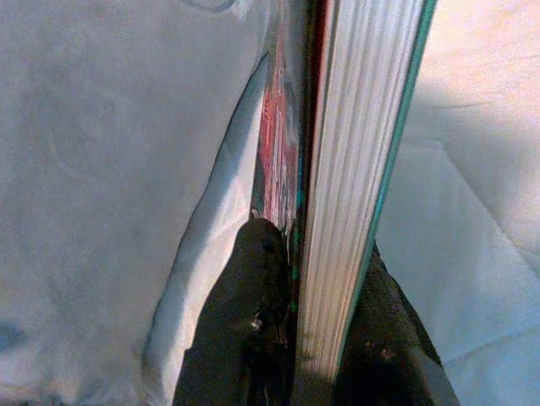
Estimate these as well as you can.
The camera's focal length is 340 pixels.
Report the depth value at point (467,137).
6.4 inches.

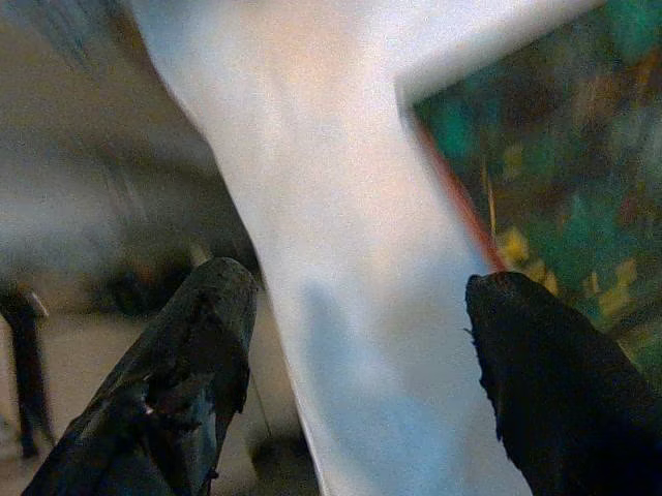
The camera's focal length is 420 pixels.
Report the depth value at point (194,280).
3.3 inches.

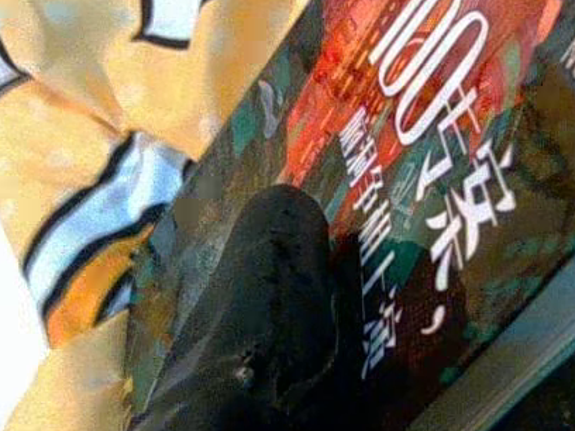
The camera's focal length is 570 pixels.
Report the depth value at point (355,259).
3.4 inches.

